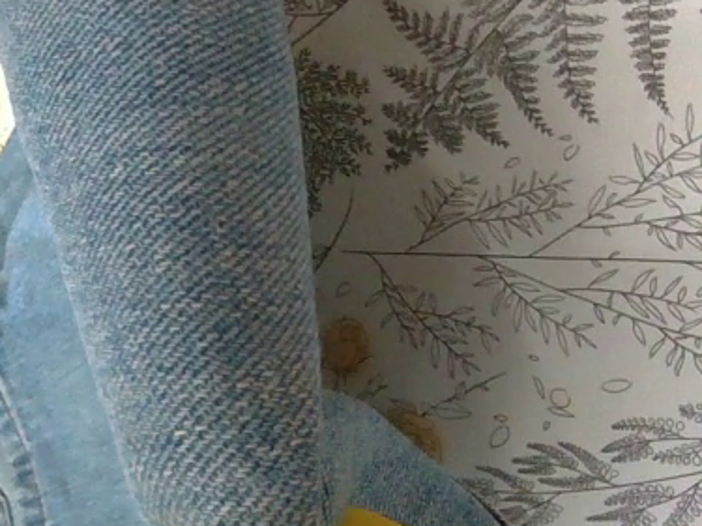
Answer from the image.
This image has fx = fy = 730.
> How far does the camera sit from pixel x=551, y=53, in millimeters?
215 mm, roughly.
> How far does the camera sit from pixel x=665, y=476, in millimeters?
213 mm, roughly.
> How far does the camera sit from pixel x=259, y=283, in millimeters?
73 mm, roughly.
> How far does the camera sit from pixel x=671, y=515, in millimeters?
213 mm, roughly.
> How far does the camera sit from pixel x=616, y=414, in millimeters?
217 mm, roughly.
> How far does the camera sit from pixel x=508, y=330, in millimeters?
230 mm, roughly.
